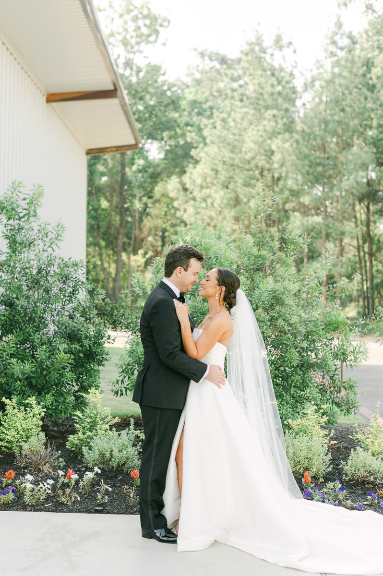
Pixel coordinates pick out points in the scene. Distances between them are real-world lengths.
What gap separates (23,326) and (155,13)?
36802 mm

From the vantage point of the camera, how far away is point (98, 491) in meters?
4.85

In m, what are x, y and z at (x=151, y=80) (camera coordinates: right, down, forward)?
(-2.75, -14.22, 36.88)

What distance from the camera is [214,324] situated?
13.6 ft

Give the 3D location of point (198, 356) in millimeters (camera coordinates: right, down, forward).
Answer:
(56, 522, 4066)

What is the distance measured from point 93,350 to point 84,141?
8587 mm

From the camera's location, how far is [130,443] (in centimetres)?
545

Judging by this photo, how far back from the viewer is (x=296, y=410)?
6078 millimetres

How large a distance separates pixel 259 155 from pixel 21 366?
2719cm

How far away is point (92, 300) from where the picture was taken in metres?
7.03

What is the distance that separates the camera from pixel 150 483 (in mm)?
3965

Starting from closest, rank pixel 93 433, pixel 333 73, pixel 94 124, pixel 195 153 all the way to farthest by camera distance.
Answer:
pixel 93 433
pixel 94 124
pixel 333 73
pixel 195 153

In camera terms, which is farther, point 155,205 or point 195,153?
point 155,205

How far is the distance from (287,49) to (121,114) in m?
23.7

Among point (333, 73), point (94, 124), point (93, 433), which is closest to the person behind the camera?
point (93, 433)

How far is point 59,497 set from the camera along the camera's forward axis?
468 cm

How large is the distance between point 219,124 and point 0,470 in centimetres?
3101

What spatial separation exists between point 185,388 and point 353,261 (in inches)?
1324

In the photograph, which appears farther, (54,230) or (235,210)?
(235,210)

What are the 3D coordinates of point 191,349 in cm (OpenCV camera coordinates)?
(0, 46, 403)

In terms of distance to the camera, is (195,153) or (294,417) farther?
(195,153)

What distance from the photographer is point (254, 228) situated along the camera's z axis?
663 cm

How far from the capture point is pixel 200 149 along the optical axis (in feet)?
119
